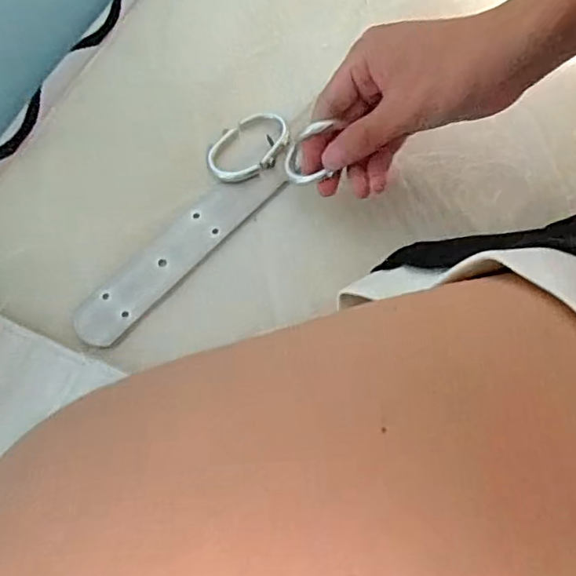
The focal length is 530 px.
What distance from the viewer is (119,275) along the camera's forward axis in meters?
0.319

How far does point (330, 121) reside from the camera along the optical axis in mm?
309

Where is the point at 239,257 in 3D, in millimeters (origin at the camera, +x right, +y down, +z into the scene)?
(-30, -19, 332)

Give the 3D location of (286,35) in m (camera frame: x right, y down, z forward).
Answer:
(-0.001, -0.202, 0.421)

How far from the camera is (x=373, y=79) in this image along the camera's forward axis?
0.969ft

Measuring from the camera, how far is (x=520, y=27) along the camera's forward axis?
27.0 centimetres

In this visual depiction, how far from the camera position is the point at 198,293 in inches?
12.67

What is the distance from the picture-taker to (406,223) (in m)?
0.348

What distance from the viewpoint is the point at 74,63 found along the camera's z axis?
0.383 metres

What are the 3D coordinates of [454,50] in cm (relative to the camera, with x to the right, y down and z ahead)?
(8.8, -12.6, 28.0)

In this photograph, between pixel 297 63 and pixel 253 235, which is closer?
pixel 253 235

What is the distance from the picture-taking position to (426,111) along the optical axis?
0.285m

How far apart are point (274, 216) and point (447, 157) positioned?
12.8 centimetres

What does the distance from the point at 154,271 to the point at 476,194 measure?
0.218 meters

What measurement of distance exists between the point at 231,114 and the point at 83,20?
1.491ft

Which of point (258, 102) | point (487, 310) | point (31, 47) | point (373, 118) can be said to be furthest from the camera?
point (31, 47)

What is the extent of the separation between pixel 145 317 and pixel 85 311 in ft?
0.111

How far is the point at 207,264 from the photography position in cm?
32.7

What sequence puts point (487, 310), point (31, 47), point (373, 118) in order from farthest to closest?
point (31, 47)
point (373, 118)
point (487, 310)

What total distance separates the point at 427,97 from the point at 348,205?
88 mm

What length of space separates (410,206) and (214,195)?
13.0 centimetres

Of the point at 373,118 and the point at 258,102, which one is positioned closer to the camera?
the point at 373,118

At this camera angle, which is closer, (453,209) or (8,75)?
(453,209)
